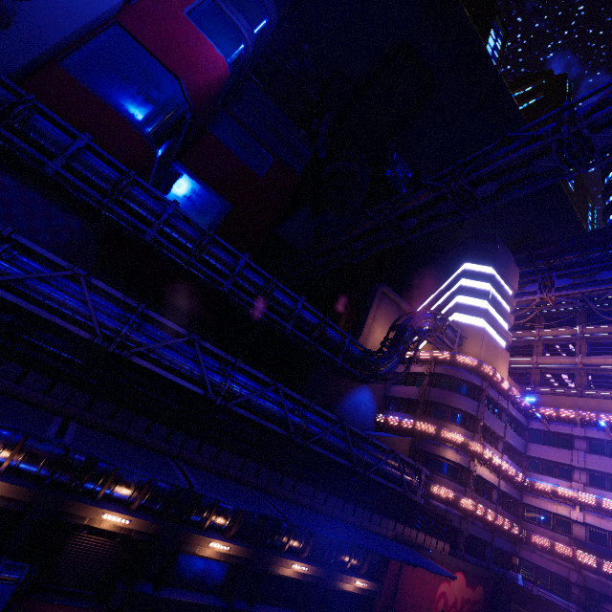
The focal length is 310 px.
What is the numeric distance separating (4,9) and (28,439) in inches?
638

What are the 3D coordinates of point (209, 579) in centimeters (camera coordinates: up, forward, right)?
(-1332, 1488, -467)

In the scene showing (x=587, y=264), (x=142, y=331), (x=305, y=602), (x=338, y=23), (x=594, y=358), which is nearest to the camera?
(x=142, y=331)

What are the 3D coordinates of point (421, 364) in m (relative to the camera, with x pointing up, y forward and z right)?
(-6.53, 34.00, 12.80)

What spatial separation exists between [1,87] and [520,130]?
25189 millimetres

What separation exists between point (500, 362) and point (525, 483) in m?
12.2

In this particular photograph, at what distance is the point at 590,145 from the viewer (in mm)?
13812

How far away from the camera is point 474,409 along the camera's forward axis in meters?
29.2

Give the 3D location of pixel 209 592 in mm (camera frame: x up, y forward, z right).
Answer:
(-13710, 14648, -4601)

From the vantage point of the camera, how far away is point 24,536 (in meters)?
11.4

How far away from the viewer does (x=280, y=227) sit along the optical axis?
4844cm

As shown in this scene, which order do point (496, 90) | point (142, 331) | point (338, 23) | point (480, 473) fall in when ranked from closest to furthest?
point (142, 331)
point (480, 473)
point (338, 23)
point (496, 90)

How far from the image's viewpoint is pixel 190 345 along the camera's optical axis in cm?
1600

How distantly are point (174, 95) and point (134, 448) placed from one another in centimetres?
2233

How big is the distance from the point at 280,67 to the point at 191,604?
65.0 metres

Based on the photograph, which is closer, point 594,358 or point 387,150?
point 594,358

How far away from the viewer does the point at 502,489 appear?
2939cm

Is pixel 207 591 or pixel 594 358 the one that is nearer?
pixel 207 591

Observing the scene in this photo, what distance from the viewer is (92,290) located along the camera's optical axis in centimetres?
1394

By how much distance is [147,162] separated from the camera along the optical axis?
20344 mm

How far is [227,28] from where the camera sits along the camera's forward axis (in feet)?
80.5

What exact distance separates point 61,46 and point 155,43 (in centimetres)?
589

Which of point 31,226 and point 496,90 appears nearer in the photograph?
point 31,226
